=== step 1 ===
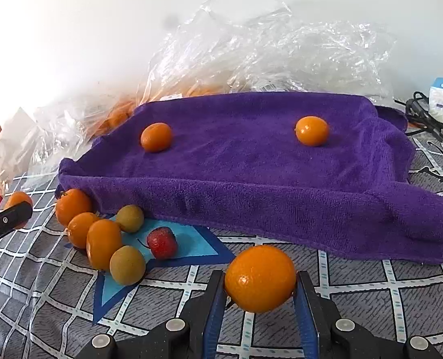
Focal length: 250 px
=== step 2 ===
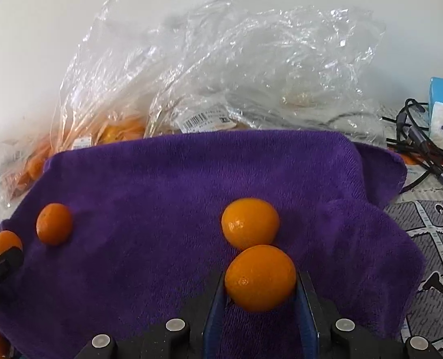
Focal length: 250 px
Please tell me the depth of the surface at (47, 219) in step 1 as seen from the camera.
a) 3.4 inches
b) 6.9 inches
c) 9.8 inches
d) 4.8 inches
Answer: c)
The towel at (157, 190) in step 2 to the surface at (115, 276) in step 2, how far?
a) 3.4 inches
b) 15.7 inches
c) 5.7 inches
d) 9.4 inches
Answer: a)
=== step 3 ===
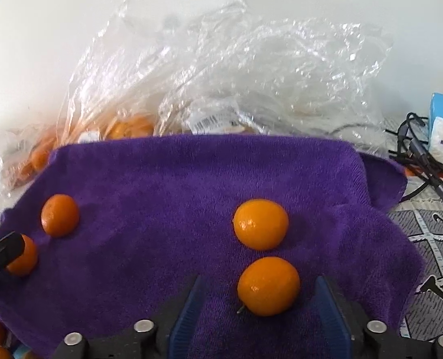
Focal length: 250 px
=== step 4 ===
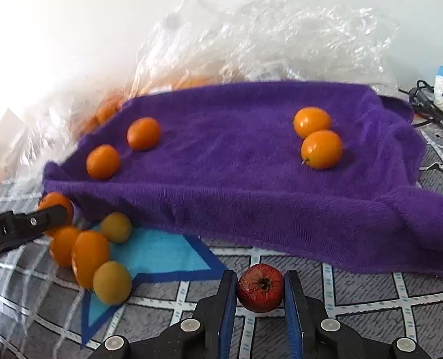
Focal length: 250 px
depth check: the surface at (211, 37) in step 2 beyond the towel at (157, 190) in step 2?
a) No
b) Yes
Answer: b)
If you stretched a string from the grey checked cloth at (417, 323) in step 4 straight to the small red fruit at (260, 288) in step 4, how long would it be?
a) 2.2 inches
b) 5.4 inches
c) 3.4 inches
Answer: c)
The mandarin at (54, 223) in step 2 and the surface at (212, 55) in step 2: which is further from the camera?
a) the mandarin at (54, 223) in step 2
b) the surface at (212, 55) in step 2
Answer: b)
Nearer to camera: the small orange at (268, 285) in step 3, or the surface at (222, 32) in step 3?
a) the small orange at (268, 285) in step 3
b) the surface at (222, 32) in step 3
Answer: a)
